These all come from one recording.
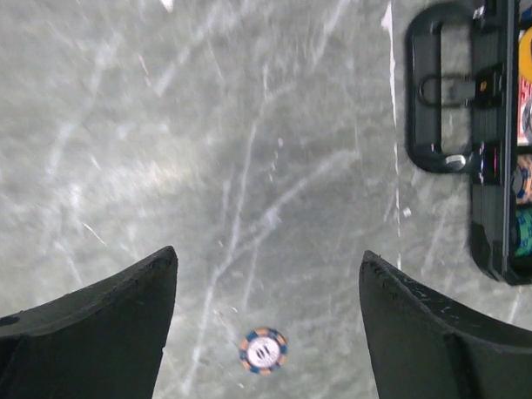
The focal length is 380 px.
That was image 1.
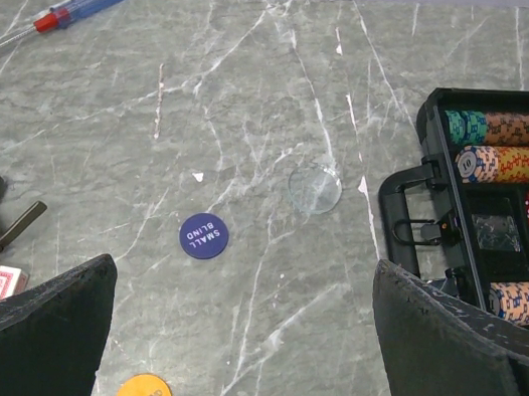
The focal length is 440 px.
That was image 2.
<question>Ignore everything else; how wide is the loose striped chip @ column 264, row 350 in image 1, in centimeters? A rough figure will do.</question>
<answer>~4 cm.</answer>
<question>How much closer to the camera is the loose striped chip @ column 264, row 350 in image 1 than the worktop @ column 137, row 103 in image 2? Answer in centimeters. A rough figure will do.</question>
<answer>17 cm.</answer>
